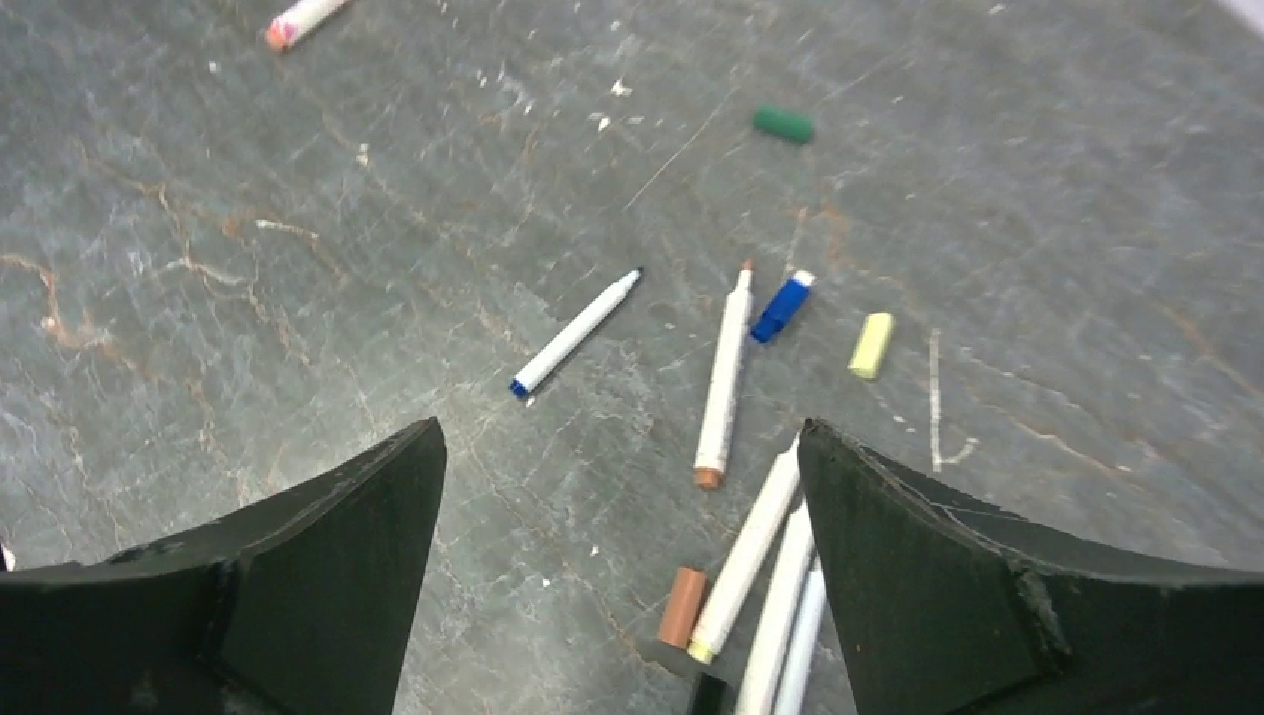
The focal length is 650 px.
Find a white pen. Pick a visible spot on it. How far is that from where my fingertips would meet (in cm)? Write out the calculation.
Where the fingertips would meet: at (621, 432), depth ≈ 15.0 cm
White pen: at (564, 343), depth ≈ 29.8 cm
Ahead = object depth - fingertip depth = 29.8 - 15.0 = 14.8 cm
Right of the fingertips ≈ -2.8 cm
Down from the fingertips ≈ -2.4 cm
Total distance = √(ahead² + right² + down²) = √(14.8² + (-2.8)² + (-2.4)²) = 15.3 cm
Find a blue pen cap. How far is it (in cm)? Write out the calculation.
Position in the image: (787, 301)
Opposite edges: (757, 340), (810, 272)
Size in pixels = √((810 - 757)² + (340 - 272)²) = 86 px
Actual size ≈ 4.3 cm
Depth = focal length · actual size / size in pixels = 650 · 4.3 / 86 = 32.5 cm
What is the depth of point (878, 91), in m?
0.358
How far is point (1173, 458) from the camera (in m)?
0.293
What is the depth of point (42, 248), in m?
0.318
